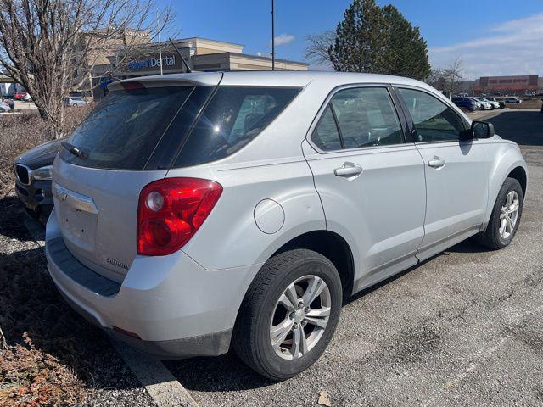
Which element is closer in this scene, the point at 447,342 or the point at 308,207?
the point at 308,207

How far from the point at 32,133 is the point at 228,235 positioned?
6.49 m

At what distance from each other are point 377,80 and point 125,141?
193 centimetres

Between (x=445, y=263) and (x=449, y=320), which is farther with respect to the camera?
(x=445, y=263)

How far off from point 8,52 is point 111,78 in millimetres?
2279

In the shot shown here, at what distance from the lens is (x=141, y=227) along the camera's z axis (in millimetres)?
2070

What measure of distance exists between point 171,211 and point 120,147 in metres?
0.62

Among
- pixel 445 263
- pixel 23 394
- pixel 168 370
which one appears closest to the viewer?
pixel 23 394

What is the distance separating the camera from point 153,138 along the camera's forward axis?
7.30 feet

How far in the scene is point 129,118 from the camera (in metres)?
2.51

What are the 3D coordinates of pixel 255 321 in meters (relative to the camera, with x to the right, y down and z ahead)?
(-0.08, 0.62, 2.25)

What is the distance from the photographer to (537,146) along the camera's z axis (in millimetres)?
14164

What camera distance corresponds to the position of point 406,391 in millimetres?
2461

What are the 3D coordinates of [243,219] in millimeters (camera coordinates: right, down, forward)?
(-143, 79, 2160)

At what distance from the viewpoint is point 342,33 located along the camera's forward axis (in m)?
35.2

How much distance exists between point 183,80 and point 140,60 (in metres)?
9.20

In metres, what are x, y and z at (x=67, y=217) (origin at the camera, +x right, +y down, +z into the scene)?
(-1.26, 0.09, 2.65)

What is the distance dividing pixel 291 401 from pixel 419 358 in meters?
0.92

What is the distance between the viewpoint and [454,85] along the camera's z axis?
77.2 m

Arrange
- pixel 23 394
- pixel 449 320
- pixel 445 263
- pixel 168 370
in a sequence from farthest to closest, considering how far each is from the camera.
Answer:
pixel 445 263
pixel 449 320
pixel 168 370
pixel 23 394

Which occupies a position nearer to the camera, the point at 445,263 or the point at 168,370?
the point at 168,370

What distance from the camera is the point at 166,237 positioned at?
2.03m

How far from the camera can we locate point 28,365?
2.34 meters
